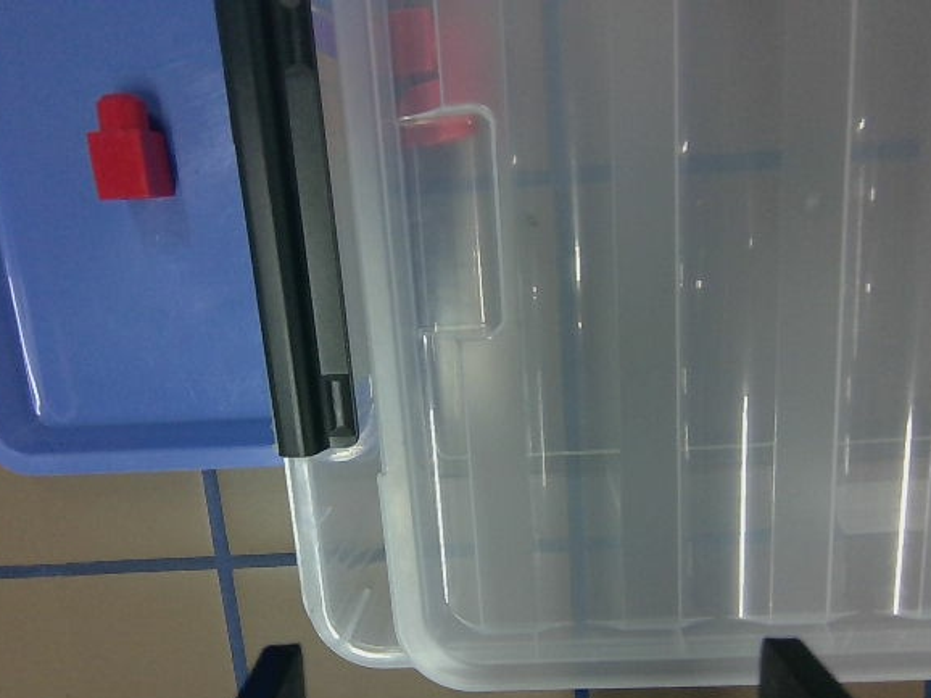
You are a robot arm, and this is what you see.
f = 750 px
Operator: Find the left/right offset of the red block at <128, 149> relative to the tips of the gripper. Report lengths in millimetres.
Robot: 206 left
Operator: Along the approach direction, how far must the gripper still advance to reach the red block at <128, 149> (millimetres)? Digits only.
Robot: 276
